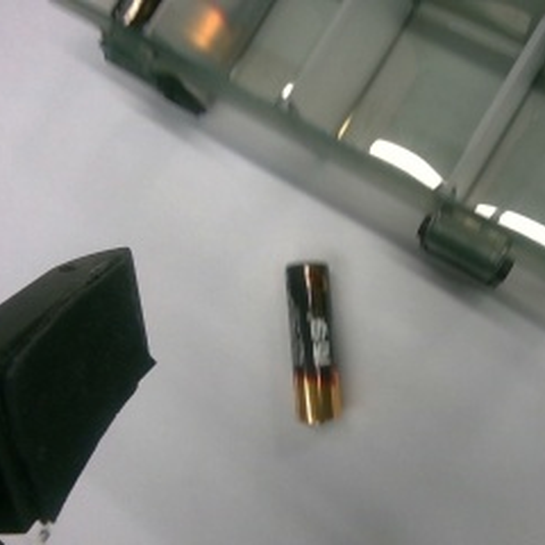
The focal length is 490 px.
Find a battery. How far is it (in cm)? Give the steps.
Pixel: (307, 275)
Edges: (305, 262), (320, 422)
Size in pixels = √((320 - 305)² + (422 - 262)²) = 161 px
Real size ≈ 4.9 cm
Depth = focal length × real size / size in pixels = 490 × 4.9 / 161 = 14.9 cm
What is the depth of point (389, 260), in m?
0.161
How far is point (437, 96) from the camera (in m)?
0.163
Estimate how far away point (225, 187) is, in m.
0.175
